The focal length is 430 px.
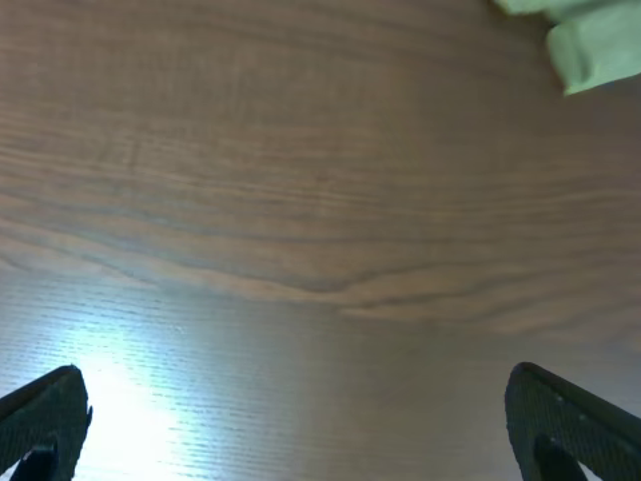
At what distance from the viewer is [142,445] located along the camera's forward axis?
330mm

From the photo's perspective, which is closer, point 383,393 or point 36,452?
point 36,452

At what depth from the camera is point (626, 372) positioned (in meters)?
0.358

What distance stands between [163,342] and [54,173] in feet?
0.493

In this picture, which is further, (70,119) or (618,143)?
(618,143)

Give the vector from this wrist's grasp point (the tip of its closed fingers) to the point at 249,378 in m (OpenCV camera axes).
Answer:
(-0.049, 0.073, 0.238)

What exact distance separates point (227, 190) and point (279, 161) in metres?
0.044

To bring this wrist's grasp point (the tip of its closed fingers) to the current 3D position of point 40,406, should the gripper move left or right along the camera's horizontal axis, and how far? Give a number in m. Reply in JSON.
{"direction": "left", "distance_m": 0.044}

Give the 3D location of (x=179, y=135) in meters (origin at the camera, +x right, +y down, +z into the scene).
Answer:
(-0.104, -0.077, 0.311)

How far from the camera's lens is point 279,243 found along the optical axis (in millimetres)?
324

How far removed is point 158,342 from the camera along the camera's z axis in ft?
1.062

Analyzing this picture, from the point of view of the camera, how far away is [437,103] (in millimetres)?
325

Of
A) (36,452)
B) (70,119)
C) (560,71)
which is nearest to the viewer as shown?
(36,452)

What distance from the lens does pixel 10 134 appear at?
0.983 ft

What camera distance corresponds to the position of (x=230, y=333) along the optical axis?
328mm

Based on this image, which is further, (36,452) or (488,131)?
(488,131)

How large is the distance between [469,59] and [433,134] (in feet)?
0.197

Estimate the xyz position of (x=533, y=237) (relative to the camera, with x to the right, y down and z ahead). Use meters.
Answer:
(0.161, -0.003, 0.341)

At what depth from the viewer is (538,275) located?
344mm

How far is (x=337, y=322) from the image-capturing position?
0.334 metres

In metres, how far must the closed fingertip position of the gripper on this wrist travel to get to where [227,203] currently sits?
0.240

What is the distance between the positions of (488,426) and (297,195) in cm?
23.7

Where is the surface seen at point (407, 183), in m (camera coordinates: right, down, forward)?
(0.065, -0.042, 0.329)

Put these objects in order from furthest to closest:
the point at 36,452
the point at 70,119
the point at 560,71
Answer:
1. the point at 560,71
2. the point at 70,119
3. the point at 36,452

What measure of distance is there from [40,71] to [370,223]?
0.872ft

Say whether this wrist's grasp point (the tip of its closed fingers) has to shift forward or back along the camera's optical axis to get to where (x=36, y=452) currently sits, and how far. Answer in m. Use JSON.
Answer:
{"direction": "back", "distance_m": 0.017}

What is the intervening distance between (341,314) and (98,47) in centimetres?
26.6
